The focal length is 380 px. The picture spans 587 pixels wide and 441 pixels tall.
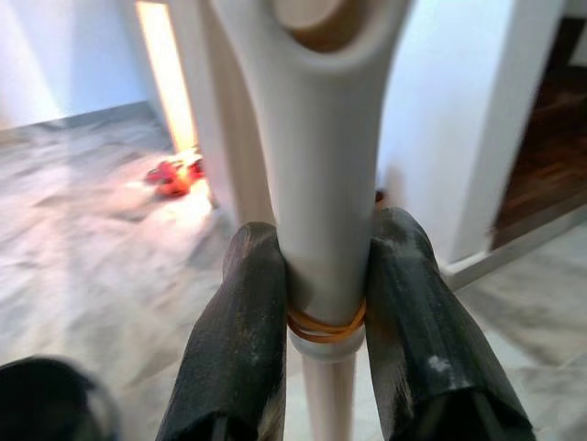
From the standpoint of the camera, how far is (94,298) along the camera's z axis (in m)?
1.073

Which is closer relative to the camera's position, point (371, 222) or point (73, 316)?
point (371, 222)

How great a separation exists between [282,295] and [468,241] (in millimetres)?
954

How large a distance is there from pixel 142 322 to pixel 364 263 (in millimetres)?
1040

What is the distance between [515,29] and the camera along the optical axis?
67.5 centimetres

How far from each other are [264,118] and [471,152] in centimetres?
87.7

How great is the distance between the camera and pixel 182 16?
916 millimetres

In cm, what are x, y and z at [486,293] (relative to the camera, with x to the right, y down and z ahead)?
(51.6, 20.6, 101.9)

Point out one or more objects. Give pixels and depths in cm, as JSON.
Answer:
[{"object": "broom handle", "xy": [320, 185], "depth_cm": 6.7}]

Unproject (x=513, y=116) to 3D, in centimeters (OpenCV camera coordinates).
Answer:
(44.9, -21.2, 77.8)

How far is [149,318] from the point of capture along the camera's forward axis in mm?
1000

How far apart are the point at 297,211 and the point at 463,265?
1.002m

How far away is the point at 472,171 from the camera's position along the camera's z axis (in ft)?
2.773

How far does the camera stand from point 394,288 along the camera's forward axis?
0.067 metres

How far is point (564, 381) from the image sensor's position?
2.751ft

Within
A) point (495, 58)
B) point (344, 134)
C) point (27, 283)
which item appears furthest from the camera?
point (27, 283)

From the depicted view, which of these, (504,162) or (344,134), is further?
(504,162)

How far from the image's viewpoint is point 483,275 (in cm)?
103.3
